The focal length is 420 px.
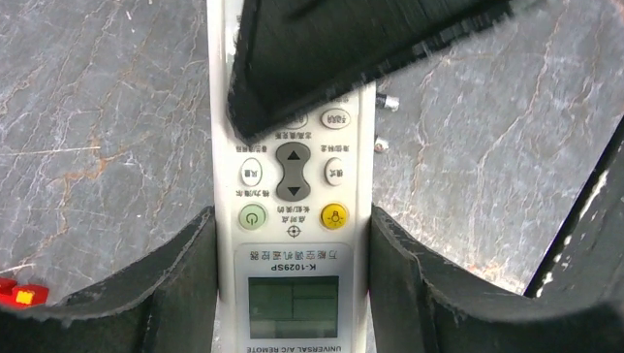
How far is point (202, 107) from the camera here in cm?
30.2

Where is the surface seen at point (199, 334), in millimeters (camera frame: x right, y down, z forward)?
(-30, 41, 110)

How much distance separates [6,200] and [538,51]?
0.409 meters

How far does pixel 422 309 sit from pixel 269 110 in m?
0.061

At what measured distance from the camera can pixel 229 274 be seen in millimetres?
132

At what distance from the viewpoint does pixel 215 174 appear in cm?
12.6

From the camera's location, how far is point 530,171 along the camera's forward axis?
314 millimetres

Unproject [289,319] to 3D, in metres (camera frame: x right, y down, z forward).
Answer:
(-0.008, 0.046, 0.136)

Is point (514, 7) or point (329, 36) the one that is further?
point (329, 36)

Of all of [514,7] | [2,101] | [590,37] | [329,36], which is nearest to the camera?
[514,7]

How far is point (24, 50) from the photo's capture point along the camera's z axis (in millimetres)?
298

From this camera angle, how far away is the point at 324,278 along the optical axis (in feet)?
0.438

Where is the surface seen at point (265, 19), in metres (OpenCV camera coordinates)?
(-0.011, -0.038, 0.099)

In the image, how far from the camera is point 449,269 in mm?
93

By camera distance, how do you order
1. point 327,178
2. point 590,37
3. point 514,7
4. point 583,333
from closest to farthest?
point 583,333 < point 514,7 < point 327,178 < point 590,37

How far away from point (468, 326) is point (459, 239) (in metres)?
0.255

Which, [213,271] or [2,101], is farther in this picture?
[2,101]

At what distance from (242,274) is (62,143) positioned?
22.9 centimetres

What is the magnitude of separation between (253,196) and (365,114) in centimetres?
4.1

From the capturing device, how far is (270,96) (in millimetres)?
108

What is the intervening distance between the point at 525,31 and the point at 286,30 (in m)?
0.301

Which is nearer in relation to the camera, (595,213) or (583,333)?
(583,333)

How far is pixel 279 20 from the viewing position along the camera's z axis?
0.322 feet
